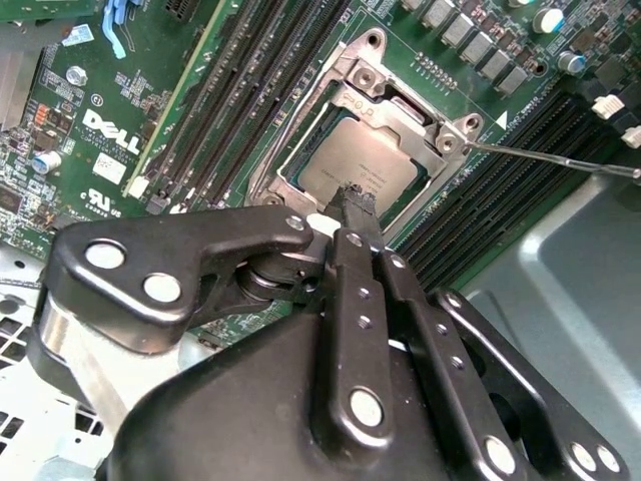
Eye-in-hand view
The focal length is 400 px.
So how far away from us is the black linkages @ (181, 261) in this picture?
3.1 inches

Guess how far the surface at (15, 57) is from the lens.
5.8 inches

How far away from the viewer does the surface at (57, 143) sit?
7.0 inches

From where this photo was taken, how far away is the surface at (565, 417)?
3.6 inches

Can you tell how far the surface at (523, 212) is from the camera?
7.6 inches

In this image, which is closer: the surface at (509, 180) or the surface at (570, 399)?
the surface at (570, 399)

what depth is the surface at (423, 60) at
6.2 inches

